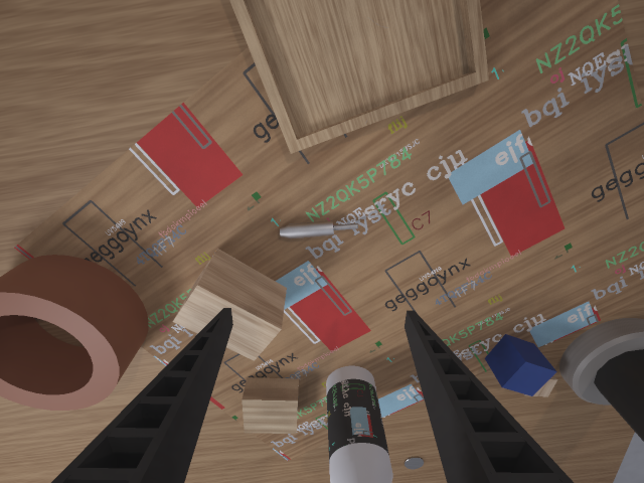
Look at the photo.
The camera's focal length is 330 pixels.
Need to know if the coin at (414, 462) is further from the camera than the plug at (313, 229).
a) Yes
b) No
a
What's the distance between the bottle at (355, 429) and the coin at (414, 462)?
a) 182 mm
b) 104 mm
a
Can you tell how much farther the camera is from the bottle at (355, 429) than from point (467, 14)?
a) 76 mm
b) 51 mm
a
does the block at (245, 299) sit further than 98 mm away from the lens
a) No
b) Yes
b
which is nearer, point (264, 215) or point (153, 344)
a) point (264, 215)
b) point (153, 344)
a
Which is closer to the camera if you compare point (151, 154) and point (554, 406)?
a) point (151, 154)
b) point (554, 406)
a
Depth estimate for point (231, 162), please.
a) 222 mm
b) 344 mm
a
